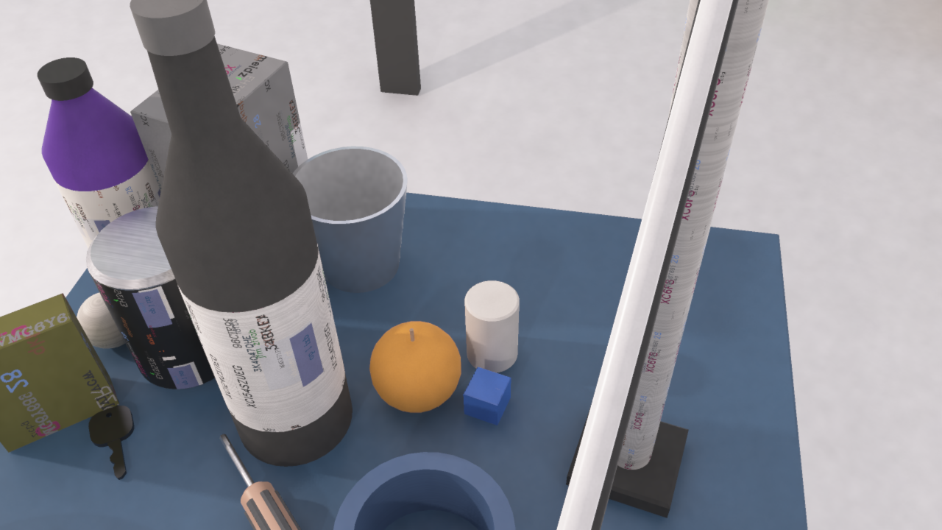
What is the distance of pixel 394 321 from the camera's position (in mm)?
606

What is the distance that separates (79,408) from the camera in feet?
1.779

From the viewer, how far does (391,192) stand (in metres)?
0.623

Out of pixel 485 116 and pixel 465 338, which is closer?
pixel 465 338

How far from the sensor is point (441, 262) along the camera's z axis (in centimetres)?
64.8

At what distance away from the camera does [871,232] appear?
6.302ft

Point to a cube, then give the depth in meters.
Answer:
(487, 395), 0.529 meters

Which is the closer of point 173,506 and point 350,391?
point 173,506

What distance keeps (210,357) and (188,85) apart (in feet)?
0.570

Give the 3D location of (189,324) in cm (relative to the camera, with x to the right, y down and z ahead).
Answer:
(-18.0, 3.8, 52.4)

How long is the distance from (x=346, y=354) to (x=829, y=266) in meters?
1.551

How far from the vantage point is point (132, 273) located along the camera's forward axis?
493 millimetres

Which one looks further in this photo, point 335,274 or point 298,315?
point 335,274

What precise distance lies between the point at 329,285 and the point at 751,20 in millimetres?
417

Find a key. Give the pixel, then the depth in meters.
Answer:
(112, 433), 0.539 meters

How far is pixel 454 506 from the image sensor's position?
0.490 m

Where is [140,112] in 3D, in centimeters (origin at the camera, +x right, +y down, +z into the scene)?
(-21.6, -10.0, 53.4)

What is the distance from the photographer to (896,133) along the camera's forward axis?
2.182 meters

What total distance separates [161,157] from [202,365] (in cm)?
14.4
